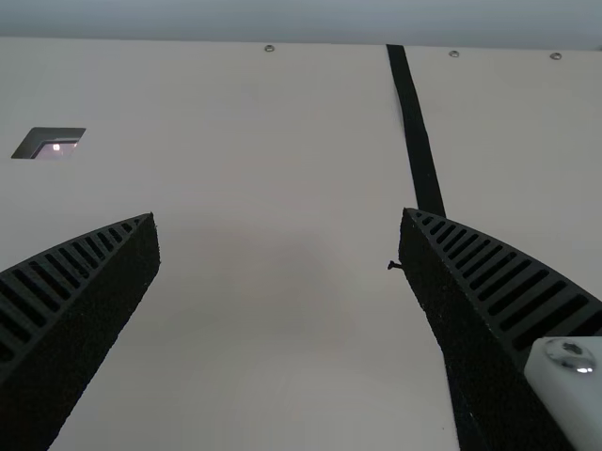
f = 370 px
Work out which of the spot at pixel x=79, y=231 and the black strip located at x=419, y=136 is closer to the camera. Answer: The spot at pixel x=79, y=231.
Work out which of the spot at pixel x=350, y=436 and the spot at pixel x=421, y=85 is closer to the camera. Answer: The spot at pixel x=350, y=436.
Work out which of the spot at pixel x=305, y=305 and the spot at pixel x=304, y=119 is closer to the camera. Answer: The spot at pixel x=305, y=305.
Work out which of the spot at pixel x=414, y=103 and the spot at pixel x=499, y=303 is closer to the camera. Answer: The spot at pixel x=499, y=303.
